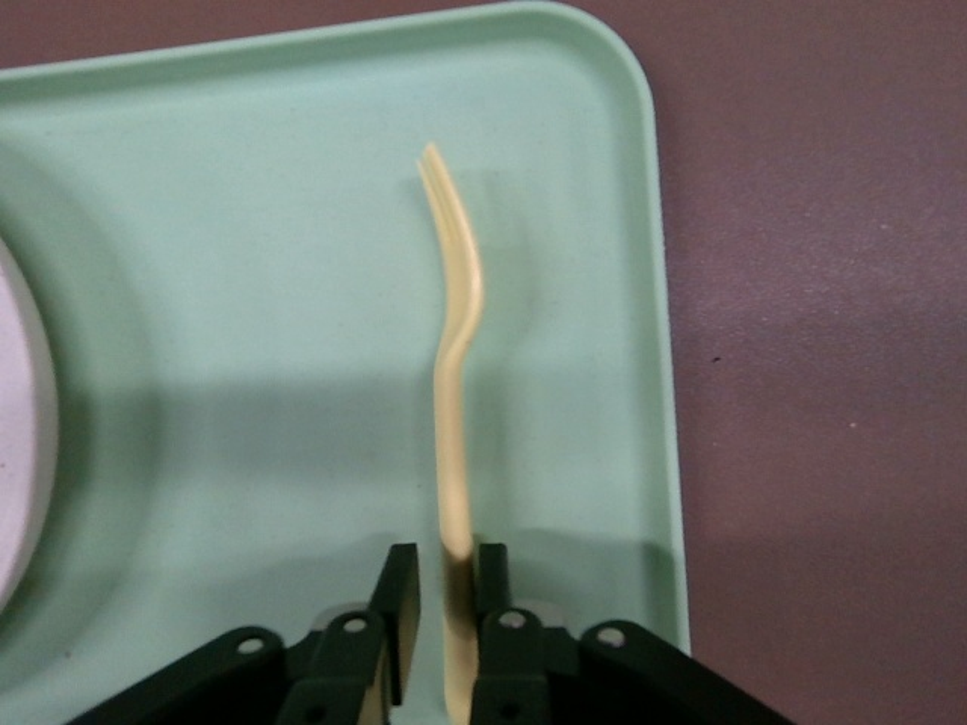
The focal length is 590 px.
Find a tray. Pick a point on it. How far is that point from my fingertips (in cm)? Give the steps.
Where the fingertips would meet: pixel (448, 577), depth ≈ 16.4 cm
Tray: pixel (216, 227), depth ≈ 17.3 cm
Ahead = object depth − fingertip depth = 17.3 − 16.4 = 0.9 cm
Right of the fingertips ≈ -7.0 cm
Down from the fingertips ≈ -10.1 cm
Distance = √(ahead² + right² + down²) = √(0.9² + (-7.0)² + (-10.1)²) = 12.3 cm
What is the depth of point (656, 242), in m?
0.151
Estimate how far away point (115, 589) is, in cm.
17.8
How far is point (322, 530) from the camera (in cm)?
17.1
